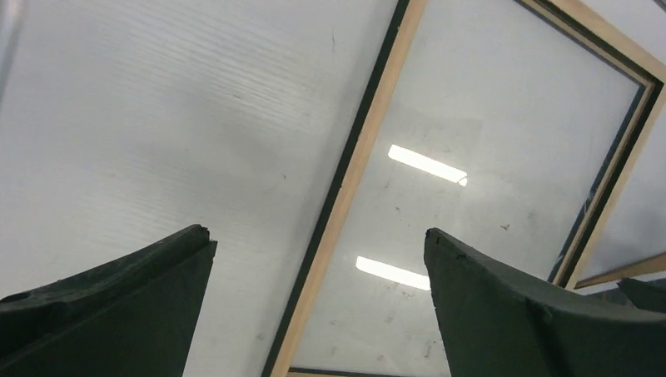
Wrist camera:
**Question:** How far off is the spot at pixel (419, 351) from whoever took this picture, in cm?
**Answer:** I'd estimate 40.3 centimeters.

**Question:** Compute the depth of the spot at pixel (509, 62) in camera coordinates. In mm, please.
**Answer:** Its depth is about 342 millimeters.

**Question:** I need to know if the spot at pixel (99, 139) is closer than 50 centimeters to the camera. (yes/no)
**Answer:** yes

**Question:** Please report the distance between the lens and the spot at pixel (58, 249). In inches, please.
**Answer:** About 10.1 inches from the camera.

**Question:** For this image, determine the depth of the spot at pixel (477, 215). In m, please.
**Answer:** 0.379 meters.

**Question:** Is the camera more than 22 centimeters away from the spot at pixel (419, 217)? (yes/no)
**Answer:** yes

